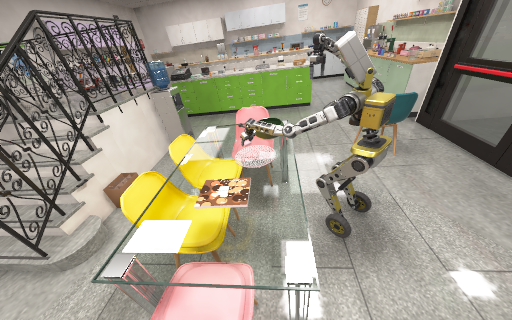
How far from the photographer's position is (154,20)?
6.52 m

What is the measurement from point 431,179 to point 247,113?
2126 mm

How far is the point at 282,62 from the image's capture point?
161.39 inches

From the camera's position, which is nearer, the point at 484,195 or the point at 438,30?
the point at 484,195

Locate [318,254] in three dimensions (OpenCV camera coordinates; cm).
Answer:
(49.5, 74.8, 143.4)

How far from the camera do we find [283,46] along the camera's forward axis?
6654mm

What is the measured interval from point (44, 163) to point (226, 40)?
6.66 meters

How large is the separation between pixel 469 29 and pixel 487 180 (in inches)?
69.74

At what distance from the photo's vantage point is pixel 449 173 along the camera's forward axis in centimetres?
198.0

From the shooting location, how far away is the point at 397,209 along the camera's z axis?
168.5cm

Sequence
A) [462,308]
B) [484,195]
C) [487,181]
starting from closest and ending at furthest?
[462,308] < [484,195] < [487,181]

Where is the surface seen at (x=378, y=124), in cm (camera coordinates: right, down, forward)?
(69.3, -20.1, 102.5)

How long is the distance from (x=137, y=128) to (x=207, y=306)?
253.6cm

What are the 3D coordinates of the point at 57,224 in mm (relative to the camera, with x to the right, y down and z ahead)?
(-1740, 565, 1589)

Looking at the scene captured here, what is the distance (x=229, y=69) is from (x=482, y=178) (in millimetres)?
4724

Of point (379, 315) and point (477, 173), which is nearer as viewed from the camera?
point (379, 315)

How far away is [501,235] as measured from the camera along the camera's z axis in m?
1.39

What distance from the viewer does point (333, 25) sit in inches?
244.24

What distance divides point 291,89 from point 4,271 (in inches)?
185.73

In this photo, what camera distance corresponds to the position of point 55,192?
63.93 inches

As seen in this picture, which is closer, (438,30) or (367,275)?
(367,275)

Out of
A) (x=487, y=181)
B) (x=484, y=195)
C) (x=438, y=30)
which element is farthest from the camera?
(x=438, y=30)

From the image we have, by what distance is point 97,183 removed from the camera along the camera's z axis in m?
1.97
